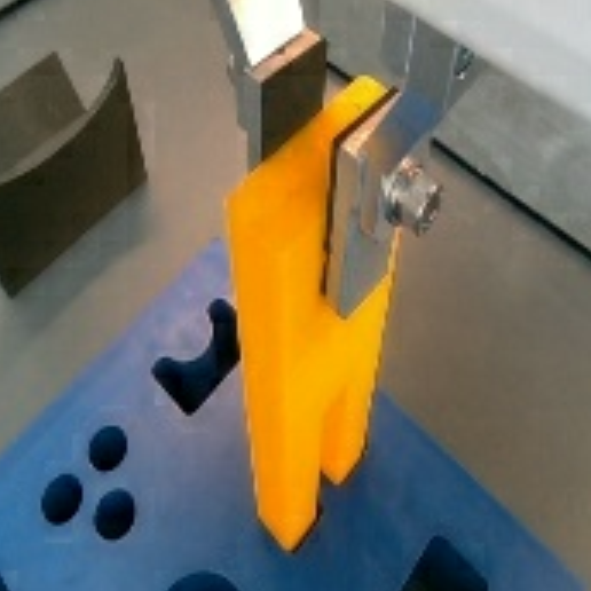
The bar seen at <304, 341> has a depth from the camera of 6 in.
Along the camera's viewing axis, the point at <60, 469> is 10 in out.
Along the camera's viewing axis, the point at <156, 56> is 19 in out.
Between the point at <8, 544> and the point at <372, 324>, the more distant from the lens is the point at <8, 544>.
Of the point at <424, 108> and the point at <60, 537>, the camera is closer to the point at <424, 108>.
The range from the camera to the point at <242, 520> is 9 in.
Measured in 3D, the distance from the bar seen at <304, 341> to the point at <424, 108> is 2 in.
